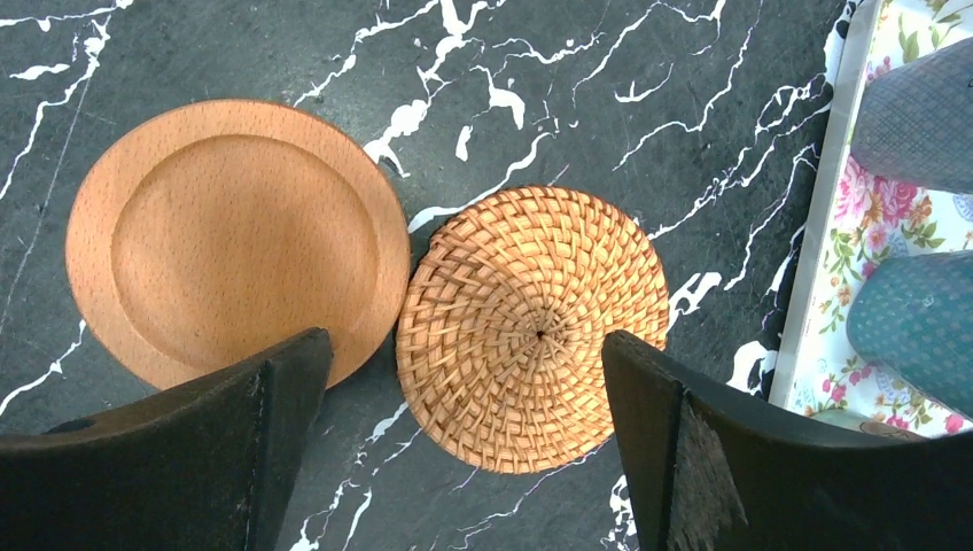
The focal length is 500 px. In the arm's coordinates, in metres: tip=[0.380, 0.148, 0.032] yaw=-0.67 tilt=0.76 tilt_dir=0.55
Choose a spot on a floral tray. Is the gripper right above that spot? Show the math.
Floral tray: pixel (880, 218)
Going straight down, the gripper lands at: (445, 324)
Gap right in the image ≈ 0.210 m
Gap up in the image ≈ 0.031 m
Image right, in the arm's axes = (cos(yaw), sin(yaw)) = (cos(-0.67), sin(-0.67)) = (0.784, -0.621)
Image up, in the arm's axes = (-sin(yaw), cos(yaw)) = (0.621, 0.784)
Move = gap right × image right + gap up × image up = 0.210 × (0.784, -0.621) + 0.031 × (0.621, 0.784) = (0.184, -0.106) m
Goal = tip + move = (0.380, 0.148) + (0.184, -0.106) = (0.564, 0.042) m
Distance to move = √(0.184² + (-0.106)²) = 0.212 m
Lined up (within 0.02 m)? 0.212 ≥ 0.02, so no
